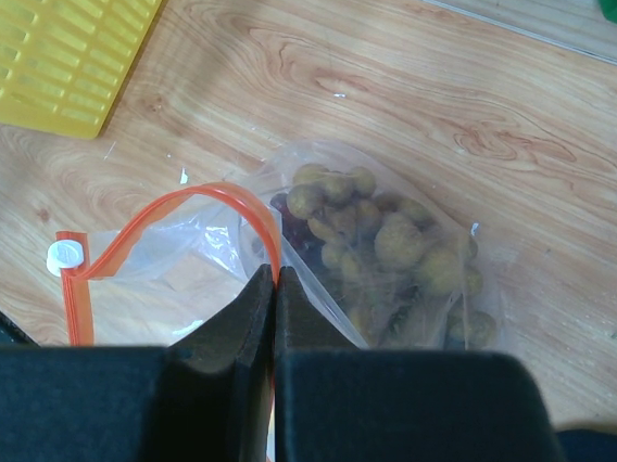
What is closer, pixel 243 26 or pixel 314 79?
pixel 314 79

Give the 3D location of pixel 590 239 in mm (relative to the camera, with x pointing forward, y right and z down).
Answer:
(292, 192, 5)

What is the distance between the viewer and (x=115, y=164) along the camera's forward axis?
0.41 metres

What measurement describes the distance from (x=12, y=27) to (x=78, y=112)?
96 millimetres

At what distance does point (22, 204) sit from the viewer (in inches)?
17.55

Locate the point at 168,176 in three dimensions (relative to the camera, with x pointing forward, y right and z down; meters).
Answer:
(0.394, -0.132, -0.052)

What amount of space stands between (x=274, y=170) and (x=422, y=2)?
0.18 meters

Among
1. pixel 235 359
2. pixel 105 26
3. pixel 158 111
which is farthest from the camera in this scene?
pixel 158 111

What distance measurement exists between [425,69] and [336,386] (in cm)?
34.3

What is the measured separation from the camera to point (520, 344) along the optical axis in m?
0.30

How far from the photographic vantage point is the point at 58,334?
418 mm

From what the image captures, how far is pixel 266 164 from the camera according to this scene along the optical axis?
0.36m

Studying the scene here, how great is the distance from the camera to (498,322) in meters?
0.30

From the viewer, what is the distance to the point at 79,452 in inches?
1.11

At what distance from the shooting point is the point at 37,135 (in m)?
0.45

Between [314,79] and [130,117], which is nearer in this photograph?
[314,79]

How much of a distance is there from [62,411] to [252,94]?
37.2 cm
